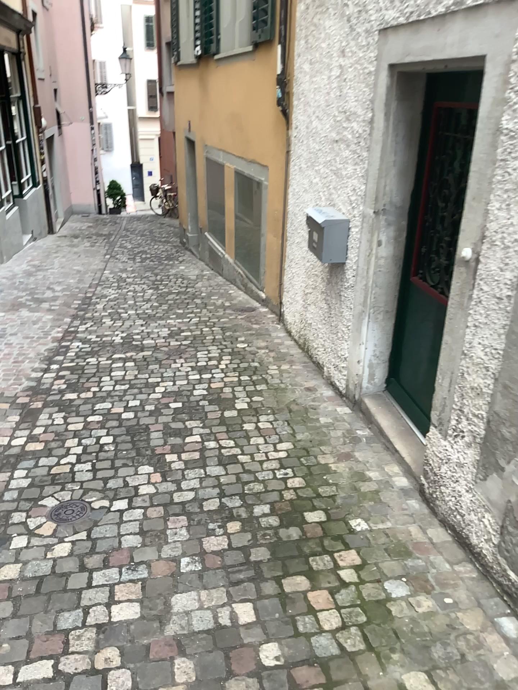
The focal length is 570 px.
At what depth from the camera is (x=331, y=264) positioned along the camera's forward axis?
3748 millimetres

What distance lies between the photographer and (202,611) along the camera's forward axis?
2039 millimetres

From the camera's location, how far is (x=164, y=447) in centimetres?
326

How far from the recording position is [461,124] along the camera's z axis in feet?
8.91

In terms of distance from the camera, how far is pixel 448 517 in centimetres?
248

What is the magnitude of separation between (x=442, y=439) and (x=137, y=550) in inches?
54.1

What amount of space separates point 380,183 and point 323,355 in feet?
5.28

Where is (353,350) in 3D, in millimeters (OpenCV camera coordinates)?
(617, 84, 3703)

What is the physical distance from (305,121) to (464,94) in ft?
6.71

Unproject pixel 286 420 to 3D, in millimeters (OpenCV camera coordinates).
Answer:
(176, 520, 3588)

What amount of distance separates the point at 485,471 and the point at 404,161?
5.55 feet

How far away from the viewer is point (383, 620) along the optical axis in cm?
199

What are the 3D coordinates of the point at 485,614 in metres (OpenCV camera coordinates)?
(0.80, 0.98, 2.02)

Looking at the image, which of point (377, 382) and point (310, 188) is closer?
point (377, 382)

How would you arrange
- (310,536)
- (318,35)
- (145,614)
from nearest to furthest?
1. (145,614)
2. (310,536)
3. (318,35)

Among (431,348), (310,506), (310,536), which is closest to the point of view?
(310,536)

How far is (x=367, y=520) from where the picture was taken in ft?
8.41

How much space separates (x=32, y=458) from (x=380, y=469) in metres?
1.87

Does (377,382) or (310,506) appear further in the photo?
(377,382)

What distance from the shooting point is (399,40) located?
272cm

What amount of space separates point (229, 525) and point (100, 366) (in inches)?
91.4

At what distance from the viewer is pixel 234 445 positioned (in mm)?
3287

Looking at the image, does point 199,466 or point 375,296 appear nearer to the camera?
point 199,466
